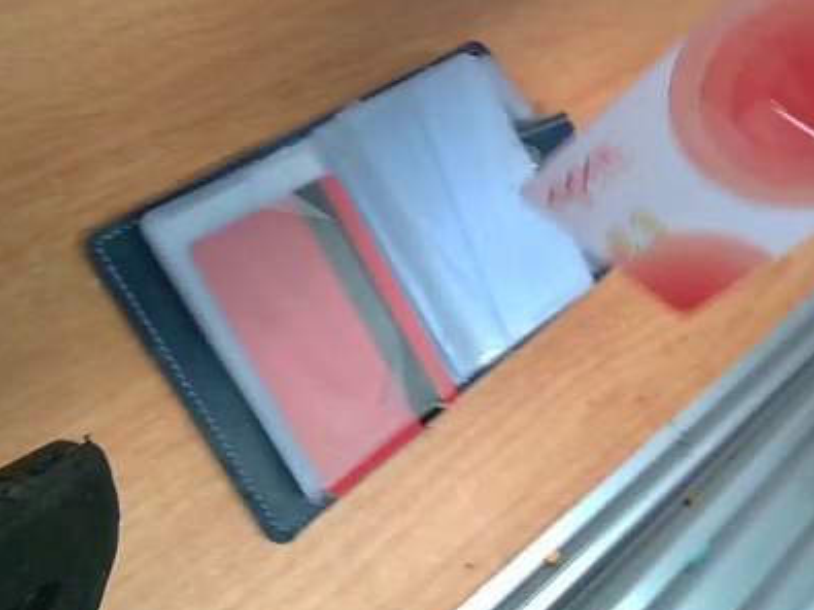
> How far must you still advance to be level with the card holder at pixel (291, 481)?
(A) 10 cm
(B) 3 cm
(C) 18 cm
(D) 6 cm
(A)
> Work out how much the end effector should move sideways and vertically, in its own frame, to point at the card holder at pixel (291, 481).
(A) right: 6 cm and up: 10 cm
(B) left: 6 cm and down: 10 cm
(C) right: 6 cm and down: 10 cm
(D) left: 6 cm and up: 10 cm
(B)
